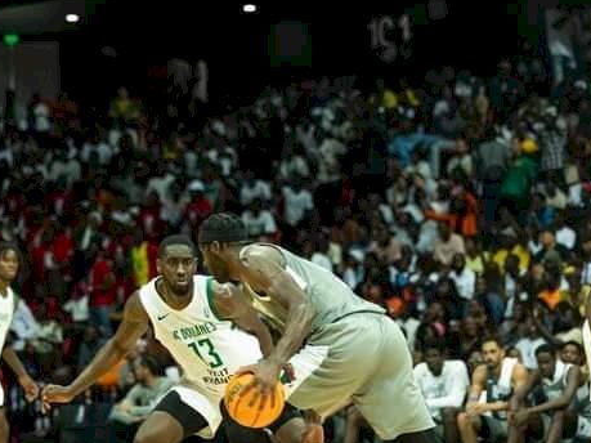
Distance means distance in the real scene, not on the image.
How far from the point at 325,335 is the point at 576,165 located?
1430 cm

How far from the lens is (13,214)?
91.1ft

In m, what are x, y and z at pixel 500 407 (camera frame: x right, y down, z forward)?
(1.96, 1.78, 17.87)

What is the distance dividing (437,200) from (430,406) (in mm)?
6307

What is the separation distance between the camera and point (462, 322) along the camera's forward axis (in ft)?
64.2

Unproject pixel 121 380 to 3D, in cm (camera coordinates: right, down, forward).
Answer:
(-195, 179, 2085)

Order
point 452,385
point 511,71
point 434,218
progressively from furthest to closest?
point 511,71 > point 434,218 > point 452,385

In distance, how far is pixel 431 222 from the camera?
2319cm

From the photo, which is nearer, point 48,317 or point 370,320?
point 370,320

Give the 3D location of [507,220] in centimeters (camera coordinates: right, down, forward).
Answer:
(255, -1, 2238)

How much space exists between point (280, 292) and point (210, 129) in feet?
71.0

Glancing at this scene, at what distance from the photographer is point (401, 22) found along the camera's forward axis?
32392 millimetres

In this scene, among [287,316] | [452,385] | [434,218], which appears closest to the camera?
[287,316]

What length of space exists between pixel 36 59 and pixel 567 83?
12.2m

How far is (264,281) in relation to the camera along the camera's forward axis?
8.89 metres

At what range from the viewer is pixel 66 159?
2903 cm

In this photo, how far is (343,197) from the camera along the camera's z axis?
26.4 m

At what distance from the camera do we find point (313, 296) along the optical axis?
31.2 feet

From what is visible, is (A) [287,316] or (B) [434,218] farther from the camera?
(B) [434,218]

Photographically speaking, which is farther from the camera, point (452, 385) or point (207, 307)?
point (452, 385)

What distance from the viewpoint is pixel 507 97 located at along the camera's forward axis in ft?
87.7

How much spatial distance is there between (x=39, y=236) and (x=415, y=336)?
813cm

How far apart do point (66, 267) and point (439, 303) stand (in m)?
7.13
